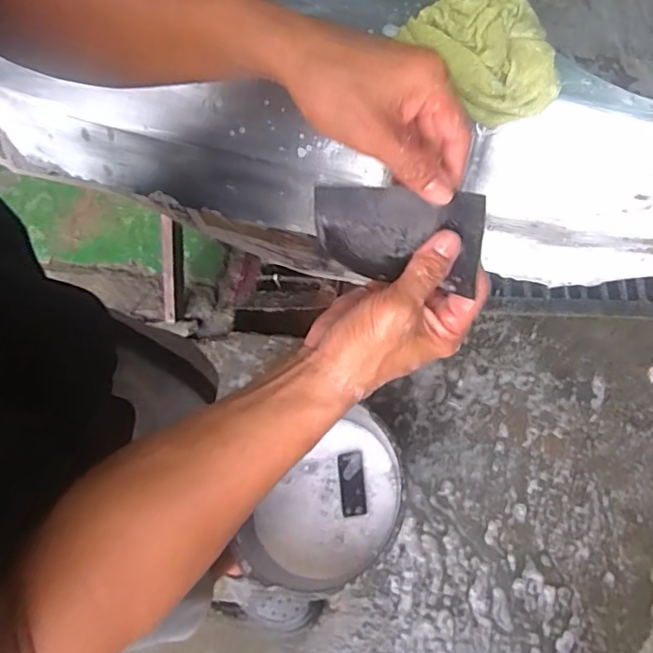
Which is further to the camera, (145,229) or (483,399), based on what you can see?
(145,229)

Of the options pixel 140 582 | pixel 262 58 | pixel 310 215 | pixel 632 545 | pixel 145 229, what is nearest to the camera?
pixel 262 58

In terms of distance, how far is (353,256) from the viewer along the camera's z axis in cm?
38.0

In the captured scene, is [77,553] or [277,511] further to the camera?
[277,511]

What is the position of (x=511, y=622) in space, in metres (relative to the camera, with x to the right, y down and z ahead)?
(0.371, 0.559, 1.144)

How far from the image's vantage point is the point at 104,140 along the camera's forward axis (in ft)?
1.733

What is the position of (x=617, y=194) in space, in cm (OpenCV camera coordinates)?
(23.2, -10.6, 40.0)

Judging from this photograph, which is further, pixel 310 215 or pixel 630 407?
pixel 630 407

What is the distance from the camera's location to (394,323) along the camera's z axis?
1.115 feet

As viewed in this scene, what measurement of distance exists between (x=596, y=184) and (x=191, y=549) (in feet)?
1.223

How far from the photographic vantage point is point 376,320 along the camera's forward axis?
342 millimetres

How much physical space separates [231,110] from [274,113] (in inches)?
1.56

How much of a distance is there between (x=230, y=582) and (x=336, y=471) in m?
0.293

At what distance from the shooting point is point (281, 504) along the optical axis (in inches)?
44.89

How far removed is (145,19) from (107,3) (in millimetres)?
26

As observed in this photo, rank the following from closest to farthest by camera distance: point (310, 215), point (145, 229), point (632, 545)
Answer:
point (310, 215), point (632, 545), point (145, 229)

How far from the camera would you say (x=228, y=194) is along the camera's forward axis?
0.517 m

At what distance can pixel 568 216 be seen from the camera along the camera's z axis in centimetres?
42.6

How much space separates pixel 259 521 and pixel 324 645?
27.8 cm

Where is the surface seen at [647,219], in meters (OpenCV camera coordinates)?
(0.258, -0.086, 0.403)

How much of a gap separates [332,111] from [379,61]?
1.55 inches

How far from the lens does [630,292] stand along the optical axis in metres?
1.283

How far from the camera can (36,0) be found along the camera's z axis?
0.332 m
